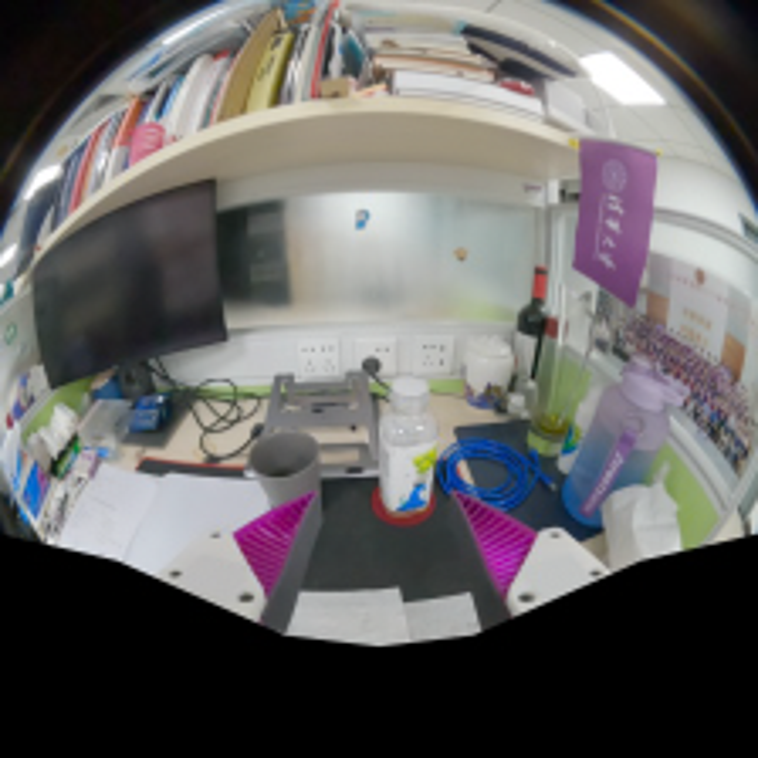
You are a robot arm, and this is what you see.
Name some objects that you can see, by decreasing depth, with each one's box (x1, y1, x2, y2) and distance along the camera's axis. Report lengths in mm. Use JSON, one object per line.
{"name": "wine bottle", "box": [514, 267, 548, 386], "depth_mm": 498}
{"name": "blue cable", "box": [437, 440, 555, 511], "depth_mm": 398}
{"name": "gray cup", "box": [244, 433, 321, 508], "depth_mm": 369}
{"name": "white paper", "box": [125, 474, 271, 575], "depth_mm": 334}
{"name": "clear plastic bottle", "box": [379, 376, 437, 514], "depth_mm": 280}
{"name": "white paper", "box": [288, 589, 409, 646], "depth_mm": 228}
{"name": "white paper", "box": [406, 592, 481, 643], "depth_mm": 225}

